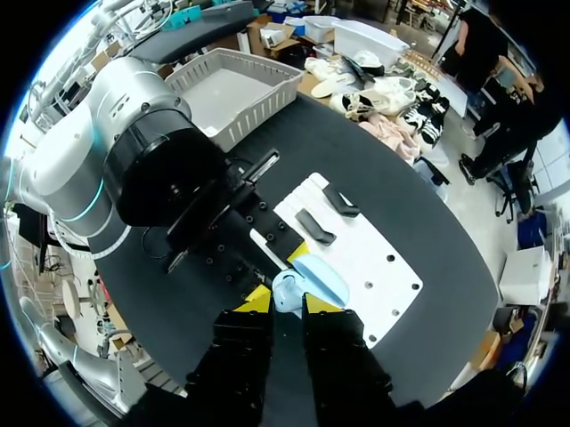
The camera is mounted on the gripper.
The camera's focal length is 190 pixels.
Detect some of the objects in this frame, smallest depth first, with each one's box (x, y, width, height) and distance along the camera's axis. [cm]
1. white perforated board: [274, 173, 149, 175], 28.0 cm
2. gray plastic basket: [166, 48, 137, 104], 39.0 cm
3. pink cloth: [359, 114, 61, 51], 54.1 cm
4. black and white sneaker: [413, 114, 31, 38], 56.6 cm
5. black and white sneaker: [395, 101, 38, 34], 58.2 cm
6. white shoe: [330, 90, 59, 31], 58.5 cm
7. white shoe: [377, 91, 39, 25], 59.9 cm

